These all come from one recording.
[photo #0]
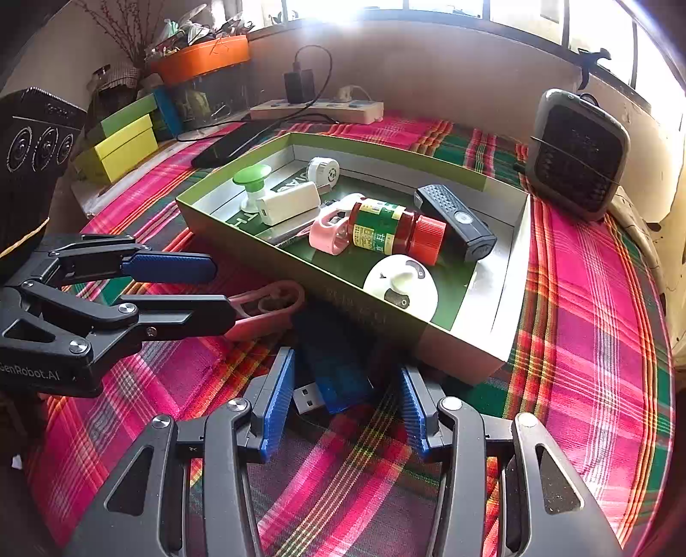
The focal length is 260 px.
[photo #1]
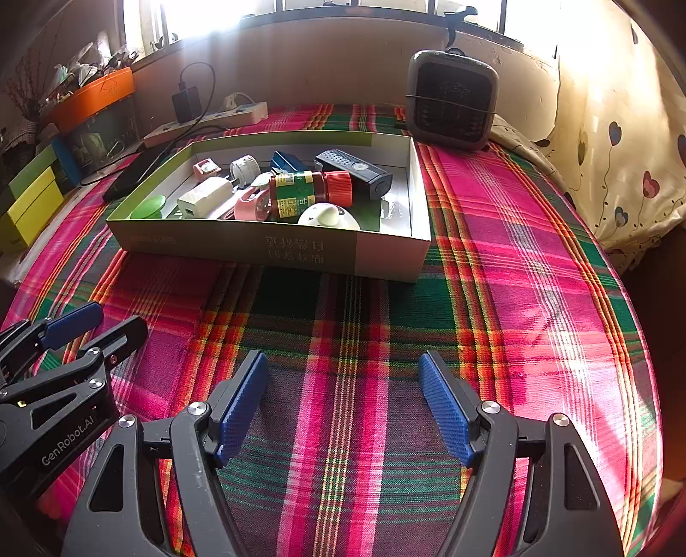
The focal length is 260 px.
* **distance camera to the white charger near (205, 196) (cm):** 17.5
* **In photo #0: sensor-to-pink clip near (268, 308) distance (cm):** 14.0
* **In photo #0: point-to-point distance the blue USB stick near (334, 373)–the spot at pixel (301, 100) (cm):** 47.1
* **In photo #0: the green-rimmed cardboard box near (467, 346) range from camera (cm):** 9.4
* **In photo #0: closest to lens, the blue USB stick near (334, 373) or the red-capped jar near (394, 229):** blue USB stick
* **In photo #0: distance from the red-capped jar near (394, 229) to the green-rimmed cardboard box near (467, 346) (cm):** 7.8
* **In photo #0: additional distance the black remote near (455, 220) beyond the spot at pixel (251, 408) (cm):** 7.7
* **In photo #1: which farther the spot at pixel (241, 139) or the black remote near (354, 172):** spot at pixel (241, 139)
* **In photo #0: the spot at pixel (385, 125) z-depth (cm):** 34.7
